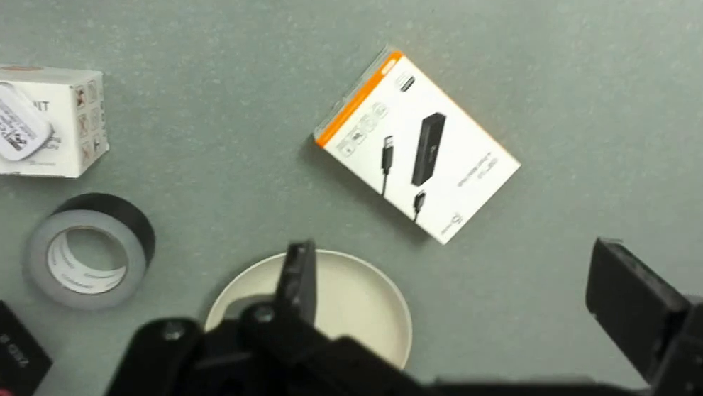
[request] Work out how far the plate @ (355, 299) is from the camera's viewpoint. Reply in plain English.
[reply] 67 cm, roughly.
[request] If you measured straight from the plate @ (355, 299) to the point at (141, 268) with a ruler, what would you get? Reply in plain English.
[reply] I'd say 26 cm.
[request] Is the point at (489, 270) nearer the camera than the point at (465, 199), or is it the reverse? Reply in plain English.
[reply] The point at (465, 199) is the nearer one.
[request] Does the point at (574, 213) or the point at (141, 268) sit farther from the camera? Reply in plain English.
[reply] Looks like the point at (574, 213).
